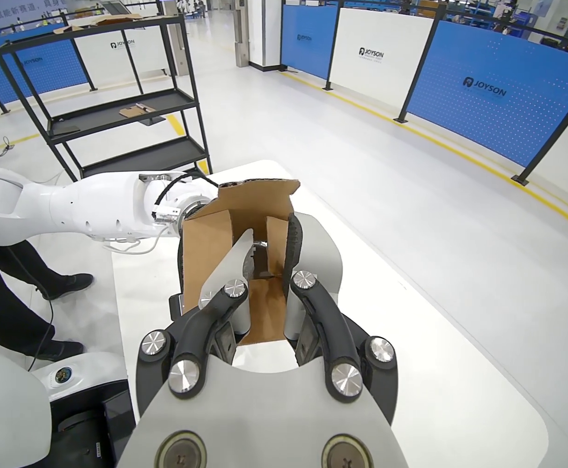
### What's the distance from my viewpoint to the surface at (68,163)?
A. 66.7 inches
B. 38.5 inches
A

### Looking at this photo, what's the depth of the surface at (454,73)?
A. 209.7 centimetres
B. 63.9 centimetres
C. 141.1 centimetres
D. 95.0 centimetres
A

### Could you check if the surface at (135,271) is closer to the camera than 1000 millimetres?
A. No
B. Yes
B

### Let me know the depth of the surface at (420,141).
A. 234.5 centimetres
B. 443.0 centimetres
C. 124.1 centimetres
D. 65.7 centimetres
A

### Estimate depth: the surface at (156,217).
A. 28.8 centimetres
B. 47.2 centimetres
A

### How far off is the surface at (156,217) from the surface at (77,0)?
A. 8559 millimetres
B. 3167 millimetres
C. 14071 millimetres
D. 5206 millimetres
D

